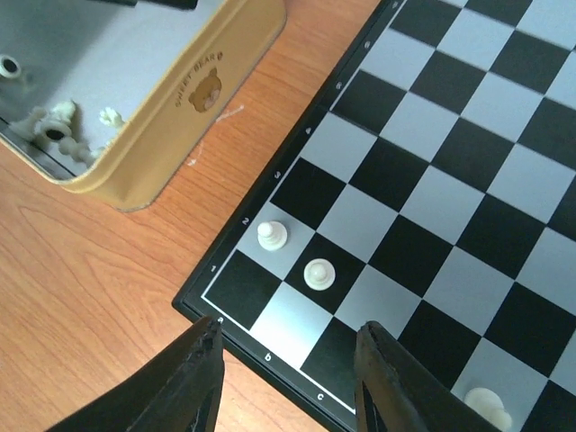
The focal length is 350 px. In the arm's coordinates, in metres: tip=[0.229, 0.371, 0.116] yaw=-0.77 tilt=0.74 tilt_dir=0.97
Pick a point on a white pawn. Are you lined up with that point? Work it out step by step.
White pawn: pixel (273, 233)
Spot straight below the gripper: (321, 319)
Offset right in the image ~ -0.023 m
Offset up in the image ~ 0.043 m
Image right, in the arm's axes = (cos(yaw), sin(yaw)) = (cos(-0.77), sin(-0.77)) = (0.718, -0.696)
Image up, in the arm's axes = (-sin(yaw), cos(yaw)) = (0.696, 0.718)
Move = offset right * image right + offset up * image up = -0.023 * (0.718, -0.696) + 0.043 * (0.696, 0.718) = (0.013, 0.047) m
New position = tip + move = (0.229, 0.371) + (0.013, 0.047) = (0.242, 0.418) m
Distance to move = sqrt(0.013**2 + 0.047**2) = 0.049 m
Lined up (within 0.02 m)? 0.049 >= 0.02, so no
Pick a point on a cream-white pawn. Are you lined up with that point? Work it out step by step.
Cream-white pawn: pixel (319, 270)
Spot straight below the gripper: (321, 319)
Offset right in the image ~ 0.000 m
Offset up in the image ~ 0.025 m
Image right, in the arm's axes = (cos(yaw), sin(yaw)) = (cos(-0.77), sin(-0.77)) = (0.718, -0.696)
Image up, in the arm's axes = (-sin(yaw), cos(yaw)) = (0.696, 0.718)
Move = offset right * image right + offset up * image up = 0.000 * (0.718, -0.696) + 0.025 * (0.696, 0.718) = (0.017, 0.018) m
New position = tip + move = (0.229, 0.371) + (0.017, 0.018) = (0.246, 0.389) m
Distance to move = sqrt(0.017**2 + 0.018**2) = 0.025 m
Lined up (within 0.02 m)? 0.025 >= 0.02, so no
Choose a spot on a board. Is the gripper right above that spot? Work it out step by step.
Board: pixel (423, 175)
Spot straight below the gripper: (321, 319)
Offset right in the image ~ 0.057 m
Offset up in the image ~ 0.075 m
Image right, in the arm's axes = (cos(yaw), sin(yaw)) = (cos(-0.77), sin(-0.77)) = (0.718, -0.696)
Image up, in the arm's axes = (-sin(yaw), cos(yaw)) = (0.696, 0.718)
Move = offset right * image right + offset up * image up = 0.057 * (0.718, -0.696) + 0.075 * (0.696, 0.718) = (0.093, 0.014) m
New position = tip + move = (0.229, 0.371) + (0.093, 0.014) = (0.322, 0.385) m
Distance to move = sqrt(0.093**2 + 0.014**2) = 0.094 m
Lined up (within 0.02 m)? 0.094 >= 0.02, so no
